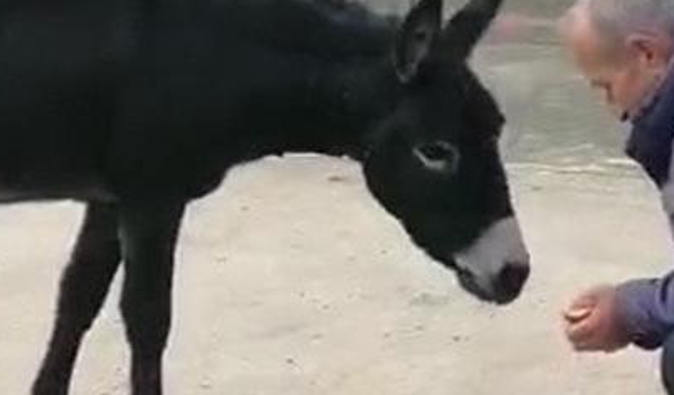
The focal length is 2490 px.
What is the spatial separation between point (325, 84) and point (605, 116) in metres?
5.47

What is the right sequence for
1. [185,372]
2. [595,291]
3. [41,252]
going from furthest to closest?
1. [41,252]
2. [185,372]
3. [595,291]

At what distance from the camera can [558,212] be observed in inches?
346

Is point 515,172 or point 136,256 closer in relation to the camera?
point 136,256

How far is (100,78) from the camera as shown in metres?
5.64

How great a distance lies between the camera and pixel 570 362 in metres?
6.80

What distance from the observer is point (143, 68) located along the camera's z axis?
18.5 ft

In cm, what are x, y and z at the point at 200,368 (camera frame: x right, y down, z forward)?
(-37, 47, 685)

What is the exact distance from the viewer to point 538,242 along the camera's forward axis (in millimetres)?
8302

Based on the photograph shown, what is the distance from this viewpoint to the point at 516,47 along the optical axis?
1330cm

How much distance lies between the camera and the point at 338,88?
18.4 ft

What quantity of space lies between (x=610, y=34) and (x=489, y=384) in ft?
6.60

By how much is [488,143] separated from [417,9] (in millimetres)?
367

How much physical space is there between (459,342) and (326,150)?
146 centimetres

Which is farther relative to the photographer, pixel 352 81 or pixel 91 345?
pixel 91 345

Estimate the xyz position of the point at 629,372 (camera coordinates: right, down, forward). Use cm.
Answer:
(79, 47, 668)

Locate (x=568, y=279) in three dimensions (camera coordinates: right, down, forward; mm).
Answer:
(728, 259, 7793)

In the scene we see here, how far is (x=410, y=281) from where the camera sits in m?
7.75

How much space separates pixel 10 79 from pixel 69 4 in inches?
8.8

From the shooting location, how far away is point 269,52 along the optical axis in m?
5.67

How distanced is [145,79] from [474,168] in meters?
0.77

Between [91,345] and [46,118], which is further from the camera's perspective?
[91,345]

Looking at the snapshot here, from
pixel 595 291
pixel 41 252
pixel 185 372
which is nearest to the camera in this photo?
pixel 595 291
